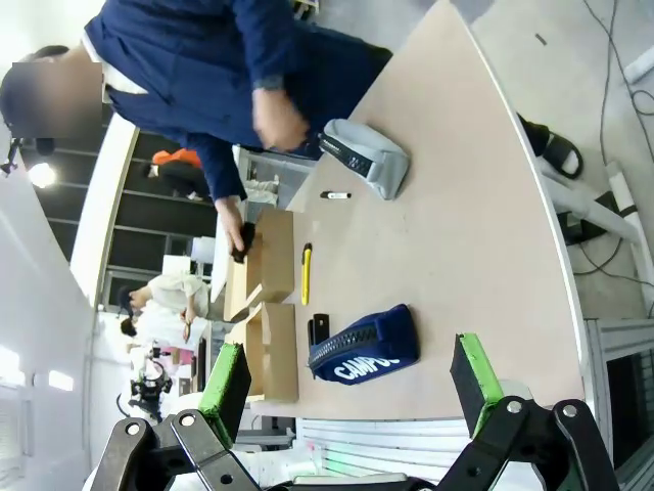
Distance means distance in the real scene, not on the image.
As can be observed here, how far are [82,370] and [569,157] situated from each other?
5721mm

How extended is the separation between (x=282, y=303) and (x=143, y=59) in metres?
0.674

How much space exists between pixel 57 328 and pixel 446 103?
4.512 metres

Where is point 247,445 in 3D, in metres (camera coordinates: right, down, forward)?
(-0.556, 1.348, 2.336)

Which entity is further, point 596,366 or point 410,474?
point 410,474

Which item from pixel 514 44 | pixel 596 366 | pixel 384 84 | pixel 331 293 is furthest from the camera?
pixel 514 44

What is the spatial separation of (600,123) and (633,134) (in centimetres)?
14.6

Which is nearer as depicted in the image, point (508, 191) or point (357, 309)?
point (508, 191)

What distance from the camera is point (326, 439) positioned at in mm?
988

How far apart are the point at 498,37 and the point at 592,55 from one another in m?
0.544

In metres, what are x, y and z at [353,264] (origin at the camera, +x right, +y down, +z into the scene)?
(0.047, 0.021, 0.680)

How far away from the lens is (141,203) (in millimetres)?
5735

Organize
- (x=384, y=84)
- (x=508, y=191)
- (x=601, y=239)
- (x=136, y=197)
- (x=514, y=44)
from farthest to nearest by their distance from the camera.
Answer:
(x=136, y=197), (x=514, y=44), (x=601, y=239), (x=384, y=84), (x=508, y=191)

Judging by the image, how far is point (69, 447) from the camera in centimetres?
340.4

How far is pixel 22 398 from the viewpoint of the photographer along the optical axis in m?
2.331

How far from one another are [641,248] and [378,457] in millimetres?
970

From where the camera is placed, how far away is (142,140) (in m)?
5.973

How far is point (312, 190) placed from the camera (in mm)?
923

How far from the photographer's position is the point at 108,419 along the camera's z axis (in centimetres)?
446.2

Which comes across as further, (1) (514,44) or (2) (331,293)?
(1) (514,44)

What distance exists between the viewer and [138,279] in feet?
18.066

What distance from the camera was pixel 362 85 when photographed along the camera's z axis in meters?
0.813

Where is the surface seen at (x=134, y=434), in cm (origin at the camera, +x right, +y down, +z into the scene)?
(-5.2, 4.9, 8.3)
